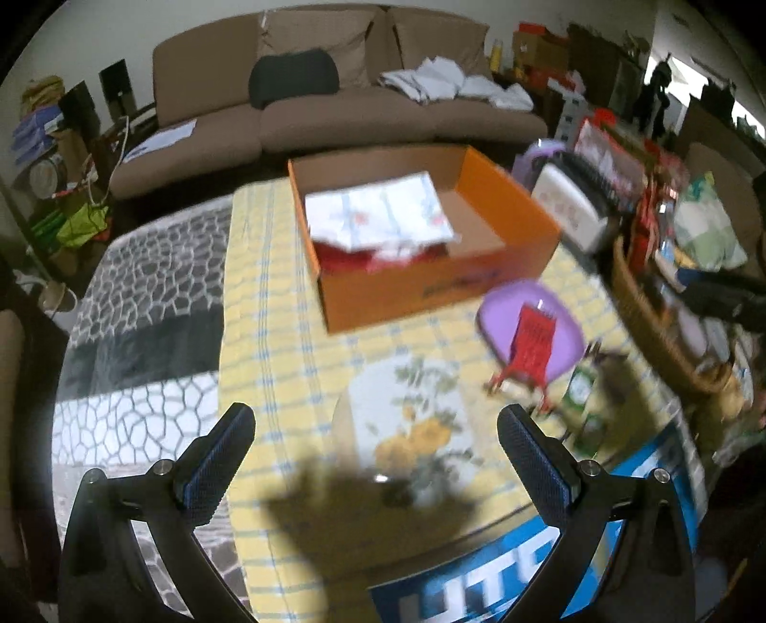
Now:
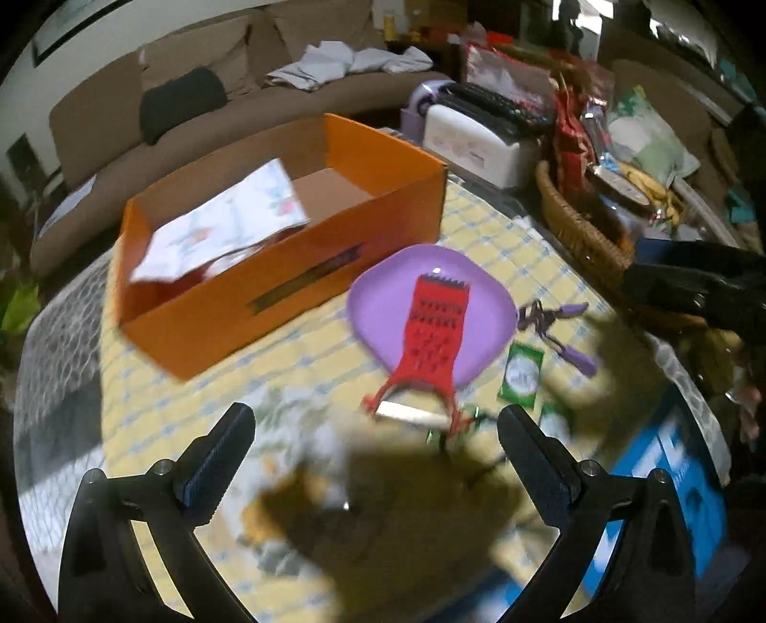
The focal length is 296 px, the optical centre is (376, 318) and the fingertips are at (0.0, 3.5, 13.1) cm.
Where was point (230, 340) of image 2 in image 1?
[385, 312]
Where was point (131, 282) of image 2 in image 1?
[313, 240]
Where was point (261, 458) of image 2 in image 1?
[403, 406]
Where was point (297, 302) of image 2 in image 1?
[439, 297]
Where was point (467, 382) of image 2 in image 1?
[547, 383]
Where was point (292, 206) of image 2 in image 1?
[442, 222]
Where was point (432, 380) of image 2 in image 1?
[528, 376]
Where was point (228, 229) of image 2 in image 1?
[385, 221]
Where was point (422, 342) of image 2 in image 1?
[524, 349]
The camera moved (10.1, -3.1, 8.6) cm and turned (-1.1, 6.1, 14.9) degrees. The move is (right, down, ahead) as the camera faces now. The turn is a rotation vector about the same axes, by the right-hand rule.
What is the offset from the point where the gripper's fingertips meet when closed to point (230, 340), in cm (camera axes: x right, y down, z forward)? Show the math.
In image 1: (385, 312)
Lens distortion: too large to triangulate
Depth by eye ≈ 22.2 cm
Right of the camera ≈ -11.9 cm
Down from the camera ≈ 1.8 cm
From the fingertips = (right, down, depth) - fingertips = (-11.9, 1.8, 22.2) - (0.0, 3.5, 13.1) = (-11.9, -1.7, 9.1) cm
Would the fingertips close on that exact spot? no
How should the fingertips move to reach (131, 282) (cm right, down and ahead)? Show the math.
In image 1: (313, 240)
Lens distortion: too large to triangulate
Depth by eye ≈ 19.5 cm
Right of the camera ≈ -21.9 cm
Down from the camera ≈ -3.2 cm
From the fingertips = (right, down, depth) - fingertips = (-21.9, -3.2, 19.5) - (0.0, 3.5, 13.1) = (-21.9, -6.7, 6.4) cm
Would the fingertips close on that exact spot? no
